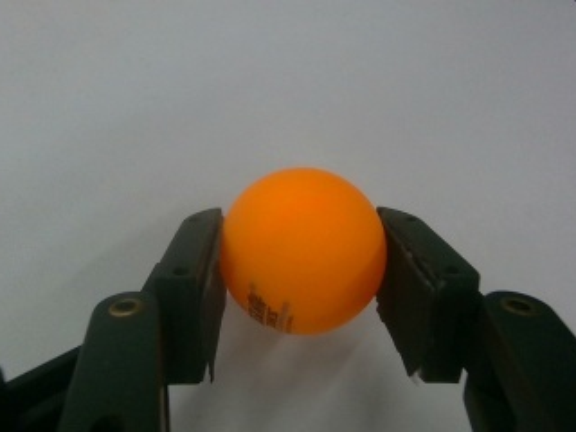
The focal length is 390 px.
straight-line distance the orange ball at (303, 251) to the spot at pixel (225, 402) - 6 centimeters
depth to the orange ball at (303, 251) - 7 centimeters
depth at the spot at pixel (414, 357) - 8 centimeters
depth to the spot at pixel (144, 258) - 12 centimeters
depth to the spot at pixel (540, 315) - 7 centimeters
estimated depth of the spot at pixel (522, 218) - 16 centimeters
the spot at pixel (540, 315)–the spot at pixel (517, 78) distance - 19 centimeters
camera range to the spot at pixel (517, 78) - 22 centimeters
